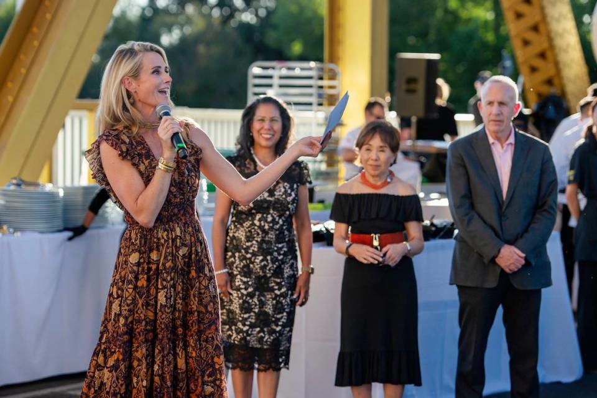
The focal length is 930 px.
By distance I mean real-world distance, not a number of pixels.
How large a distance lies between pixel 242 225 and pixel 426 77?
6.24 metres

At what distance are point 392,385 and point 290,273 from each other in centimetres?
75

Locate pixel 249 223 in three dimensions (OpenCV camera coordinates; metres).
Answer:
(-0.24, 0.12, 4.60)

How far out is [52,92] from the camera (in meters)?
7.22

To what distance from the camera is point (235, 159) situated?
15.4 ft

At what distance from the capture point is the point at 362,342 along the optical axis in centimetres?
462

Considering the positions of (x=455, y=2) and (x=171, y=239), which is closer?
(x=171, y=239)

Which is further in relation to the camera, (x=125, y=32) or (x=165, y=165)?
(x=125, y=32)

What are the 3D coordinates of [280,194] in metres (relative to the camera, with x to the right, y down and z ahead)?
(-0.09, -0.02, 4.58)

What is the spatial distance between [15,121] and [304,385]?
3.47 meters

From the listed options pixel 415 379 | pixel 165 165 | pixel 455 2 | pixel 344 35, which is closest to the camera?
pixel 165 165

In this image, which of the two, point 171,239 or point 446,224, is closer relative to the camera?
point 171,239

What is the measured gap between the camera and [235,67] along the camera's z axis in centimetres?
4422

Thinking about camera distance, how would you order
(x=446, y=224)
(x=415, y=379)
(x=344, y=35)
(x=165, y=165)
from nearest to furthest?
(x=165, y=165)
(x=415, y=379)
(x=446, y=224)
(x=344, y=35)

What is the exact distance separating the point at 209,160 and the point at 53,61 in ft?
14.2

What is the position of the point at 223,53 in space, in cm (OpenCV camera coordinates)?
(-356, -692, 4422)

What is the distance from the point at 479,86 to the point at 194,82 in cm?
3726

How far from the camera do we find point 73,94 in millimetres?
7324

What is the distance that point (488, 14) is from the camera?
42062 millimetres

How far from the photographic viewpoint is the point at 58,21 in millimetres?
7328

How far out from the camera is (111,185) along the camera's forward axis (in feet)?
10.3

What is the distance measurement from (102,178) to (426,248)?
2614 mm

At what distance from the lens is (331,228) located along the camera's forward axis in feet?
17.2
